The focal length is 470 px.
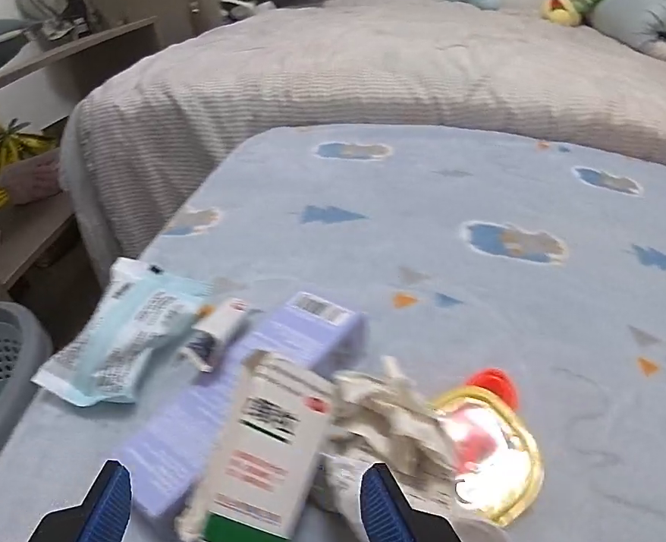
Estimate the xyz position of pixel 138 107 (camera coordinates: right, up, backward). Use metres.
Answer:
(-0.272, 0.252, -0.619)

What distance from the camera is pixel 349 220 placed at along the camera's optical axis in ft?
1.287

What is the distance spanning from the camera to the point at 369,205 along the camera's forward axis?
0.414 metres

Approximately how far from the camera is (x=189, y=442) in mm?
188

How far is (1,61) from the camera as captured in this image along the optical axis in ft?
1.849

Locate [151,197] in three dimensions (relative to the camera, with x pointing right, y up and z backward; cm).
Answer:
(-27.8, 12.2, -68.8)

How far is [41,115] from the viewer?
1465 mm

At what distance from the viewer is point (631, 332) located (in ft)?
0.897

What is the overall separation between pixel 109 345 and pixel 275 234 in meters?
0.175

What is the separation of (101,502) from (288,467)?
9.7 centimetres

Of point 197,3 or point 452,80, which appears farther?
point 197,3

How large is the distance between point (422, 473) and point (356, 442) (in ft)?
0.099

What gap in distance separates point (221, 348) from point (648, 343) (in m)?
0.278

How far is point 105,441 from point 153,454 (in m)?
0.064

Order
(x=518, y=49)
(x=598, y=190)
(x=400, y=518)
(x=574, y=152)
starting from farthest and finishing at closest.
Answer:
(x=518, y=49), (x=574, y=152), (x=598, y=190), (x=400, y=518)

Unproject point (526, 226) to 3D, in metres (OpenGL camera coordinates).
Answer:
(0.167, 0.043, -0.378)

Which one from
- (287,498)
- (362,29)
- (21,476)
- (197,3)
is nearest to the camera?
(287,498)

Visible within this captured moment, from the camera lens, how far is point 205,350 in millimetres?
214

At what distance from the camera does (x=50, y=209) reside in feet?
2.769

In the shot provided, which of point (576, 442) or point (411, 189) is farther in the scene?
point (411, 189)

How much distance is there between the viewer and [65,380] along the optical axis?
24.3 cm

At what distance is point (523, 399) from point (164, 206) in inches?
23.99

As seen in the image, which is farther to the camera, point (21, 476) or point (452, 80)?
point (452, 80)
